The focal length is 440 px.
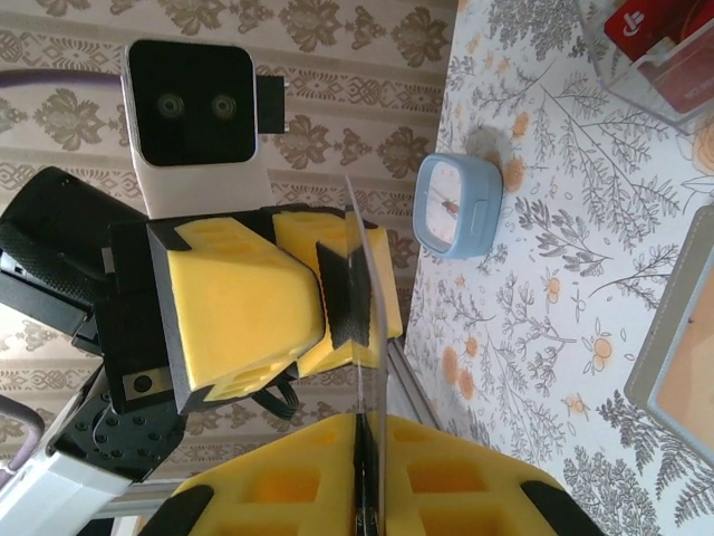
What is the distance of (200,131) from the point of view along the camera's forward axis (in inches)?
6.21

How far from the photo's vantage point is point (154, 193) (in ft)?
0.545

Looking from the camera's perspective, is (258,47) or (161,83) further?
(258,47)

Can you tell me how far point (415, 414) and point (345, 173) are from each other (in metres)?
0.327

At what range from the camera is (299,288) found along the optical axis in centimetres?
9.5

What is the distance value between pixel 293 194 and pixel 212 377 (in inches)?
19.54

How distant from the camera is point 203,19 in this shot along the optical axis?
1.606 ft

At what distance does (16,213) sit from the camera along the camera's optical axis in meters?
0.192

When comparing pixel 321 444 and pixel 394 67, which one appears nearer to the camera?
pixel 321 444

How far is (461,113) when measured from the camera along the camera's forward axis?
45.7cm

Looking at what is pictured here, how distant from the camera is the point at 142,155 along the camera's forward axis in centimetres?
15.7

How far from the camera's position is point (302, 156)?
0.564m

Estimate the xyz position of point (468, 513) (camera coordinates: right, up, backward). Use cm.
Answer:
(1.4, -3.3, -5.7)

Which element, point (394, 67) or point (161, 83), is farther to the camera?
point (394, 67)

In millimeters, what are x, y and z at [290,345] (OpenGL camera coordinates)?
(-15, -17, -96)

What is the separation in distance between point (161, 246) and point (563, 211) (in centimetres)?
26.5

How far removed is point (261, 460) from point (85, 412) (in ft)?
0.708

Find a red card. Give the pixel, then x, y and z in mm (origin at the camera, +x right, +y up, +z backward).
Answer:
(647,24), at (124, 105, -185)
